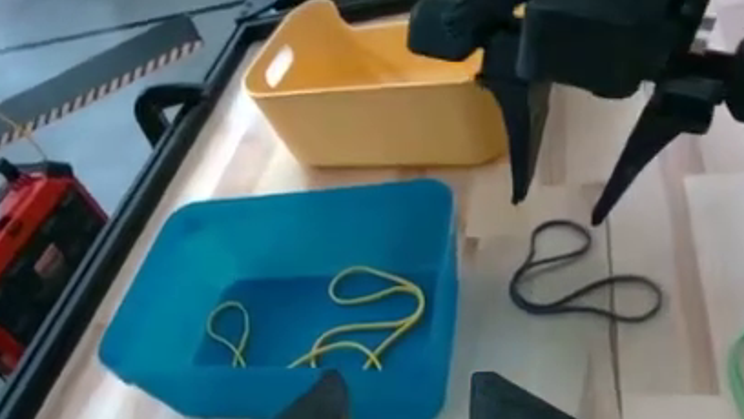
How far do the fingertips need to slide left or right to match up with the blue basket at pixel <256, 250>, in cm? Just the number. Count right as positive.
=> -7.8
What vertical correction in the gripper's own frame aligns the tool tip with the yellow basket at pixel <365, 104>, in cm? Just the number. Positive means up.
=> 3.9
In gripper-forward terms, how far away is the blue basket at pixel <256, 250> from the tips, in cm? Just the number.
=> 28.3
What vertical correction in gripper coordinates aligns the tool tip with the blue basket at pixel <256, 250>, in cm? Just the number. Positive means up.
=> -5.2
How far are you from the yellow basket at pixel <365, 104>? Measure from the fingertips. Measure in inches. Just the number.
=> 13.1
